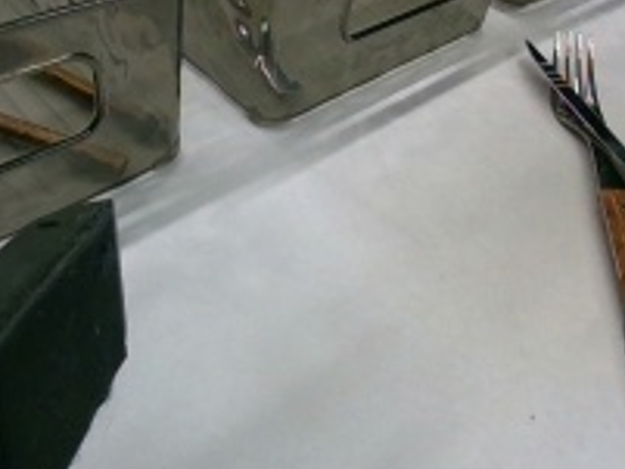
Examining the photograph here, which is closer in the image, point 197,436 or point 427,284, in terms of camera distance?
point 197,436

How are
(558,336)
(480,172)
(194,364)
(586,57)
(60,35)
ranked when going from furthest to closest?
(586,57), (480,172), (558,336), (194,364), (60,35)

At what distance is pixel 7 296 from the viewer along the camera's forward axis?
0.072m

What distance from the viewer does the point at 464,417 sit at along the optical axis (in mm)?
201

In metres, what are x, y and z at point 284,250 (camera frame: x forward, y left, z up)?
(0.233, 0.010, -0.005)

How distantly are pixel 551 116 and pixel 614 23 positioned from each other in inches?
4.28

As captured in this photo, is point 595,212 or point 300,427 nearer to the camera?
point 300,427

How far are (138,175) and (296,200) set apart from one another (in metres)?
0.058

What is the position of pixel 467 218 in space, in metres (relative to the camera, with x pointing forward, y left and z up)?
(0.254, -0.059, 0.006)

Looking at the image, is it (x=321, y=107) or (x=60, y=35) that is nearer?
(x=60, y=35)

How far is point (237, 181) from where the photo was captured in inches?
9.86

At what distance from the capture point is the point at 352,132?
0.912 feet

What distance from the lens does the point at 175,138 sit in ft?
0.799

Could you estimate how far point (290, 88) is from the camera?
26.1 centimetres

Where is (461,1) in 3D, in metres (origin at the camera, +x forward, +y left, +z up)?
(0.307, -0.070, 0.109)

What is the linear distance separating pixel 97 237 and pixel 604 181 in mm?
231

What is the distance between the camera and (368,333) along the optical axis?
0.216 metres

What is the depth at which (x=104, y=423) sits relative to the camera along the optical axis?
0.185m

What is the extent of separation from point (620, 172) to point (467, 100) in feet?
0.238

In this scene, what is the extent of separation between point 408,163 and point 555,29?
0.151 m

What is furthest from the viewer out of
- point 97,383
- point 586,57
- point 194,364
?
point 586,57

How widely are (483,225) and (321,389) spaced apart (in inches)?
3.73

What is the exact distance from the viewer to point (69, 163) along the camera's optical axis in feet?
0.702
